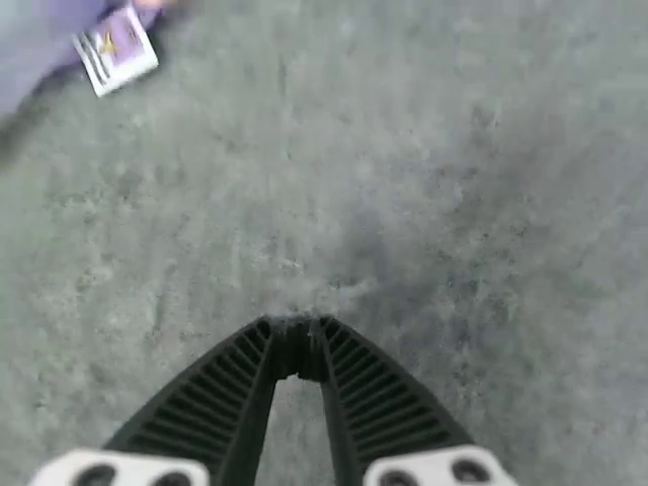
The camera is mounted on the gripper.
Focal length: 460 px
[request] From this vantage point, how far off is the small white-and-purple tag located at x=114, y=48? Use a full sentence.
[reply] The small white-and-purple tag located at x=114, y=48 sits about 0.21 meters away.
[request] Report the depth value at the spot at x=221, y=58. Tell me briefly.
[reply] The depth is 0.21 meters.
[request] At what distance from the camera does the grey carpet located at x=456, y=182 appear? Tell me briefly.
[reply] 0.20 meters.
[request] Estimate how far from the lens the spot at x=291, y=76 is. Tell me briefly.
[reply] Close to 0.21 meters.
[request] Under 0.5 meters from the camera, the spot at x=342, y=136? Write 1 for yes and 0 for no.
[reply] 1
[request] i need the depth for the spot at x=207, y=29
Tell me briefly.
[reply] Looks like 0.22 meters.
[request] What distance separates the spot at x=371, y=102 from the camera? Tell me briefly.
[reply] 0.21 meters, roughly.
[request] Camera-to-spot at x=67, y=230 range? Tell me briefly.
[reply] Somewhere near 0.18 meters.
